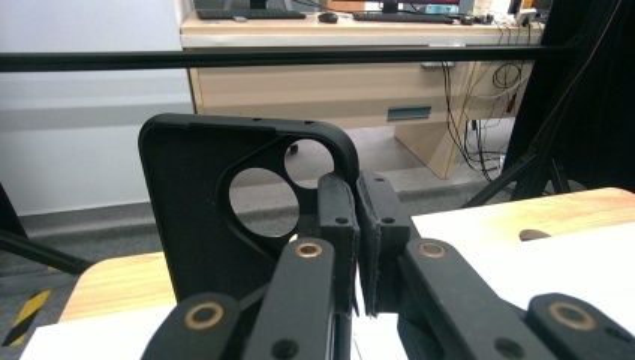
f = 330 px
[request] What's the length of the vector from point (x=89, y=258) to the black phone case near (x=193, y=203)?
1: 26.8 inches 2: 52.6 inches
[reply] 2
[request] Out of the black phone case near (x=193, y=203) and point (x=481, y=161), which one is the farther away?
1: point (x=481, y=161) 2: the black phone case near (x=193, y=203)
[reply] 1
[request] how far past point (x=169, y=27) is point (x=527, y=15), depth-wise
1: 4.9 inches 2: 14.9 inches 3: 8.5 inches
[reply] 2
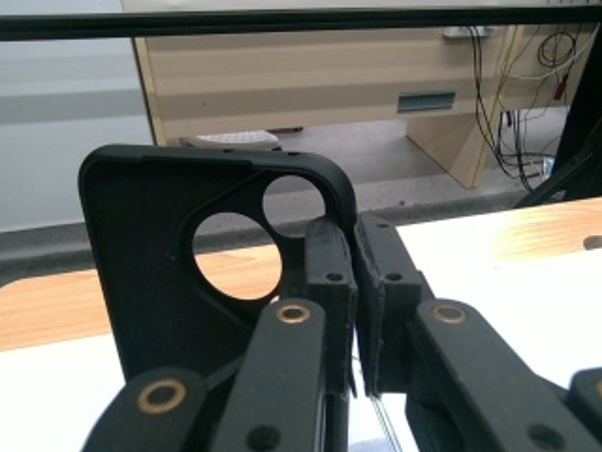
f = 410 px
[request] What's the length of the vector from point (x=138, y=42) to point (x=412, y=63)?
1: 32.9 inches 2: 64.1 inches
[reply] 1
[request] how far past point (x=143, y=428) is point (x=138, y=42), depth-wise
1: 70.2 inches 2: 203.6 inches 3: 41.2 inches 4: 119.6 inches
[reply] 3
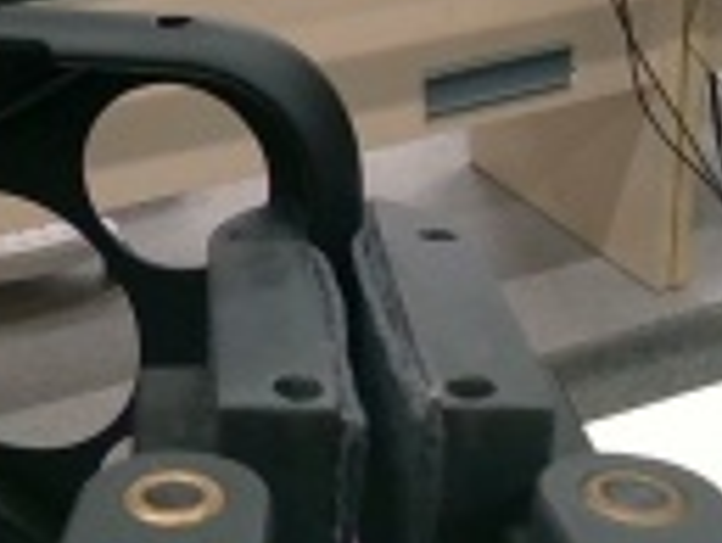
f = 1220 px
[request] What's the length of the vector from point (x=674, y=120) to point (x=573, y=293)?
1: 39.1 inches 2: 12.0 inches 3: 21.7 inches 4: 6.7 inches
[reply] 2
